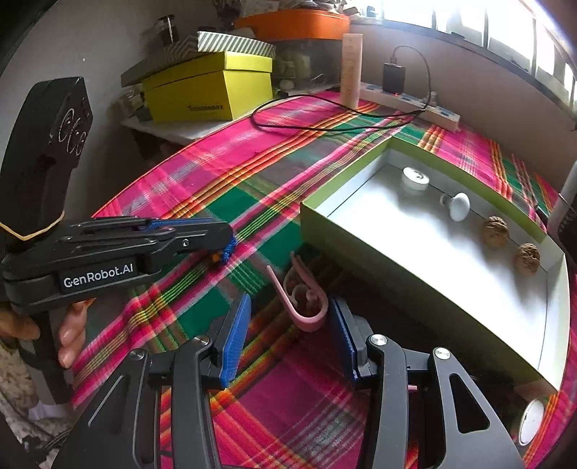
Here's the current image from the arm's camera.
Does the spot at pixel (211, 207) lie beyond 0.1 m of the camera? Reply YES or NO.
YES.
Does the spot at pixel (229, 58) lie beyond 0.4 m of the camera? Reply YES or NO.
NO.
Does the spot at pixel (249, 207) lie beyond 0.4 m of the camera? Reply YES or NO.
NO.
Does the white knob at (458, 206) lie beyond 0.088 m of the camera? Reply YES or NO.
YES.
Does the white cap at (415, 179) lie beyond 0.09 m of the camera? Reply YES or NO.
YES.
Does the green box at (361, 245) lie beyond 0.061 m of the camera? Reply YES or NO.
YES.
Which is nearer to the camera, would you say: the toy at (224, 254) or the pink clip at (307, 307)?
The pink clip.
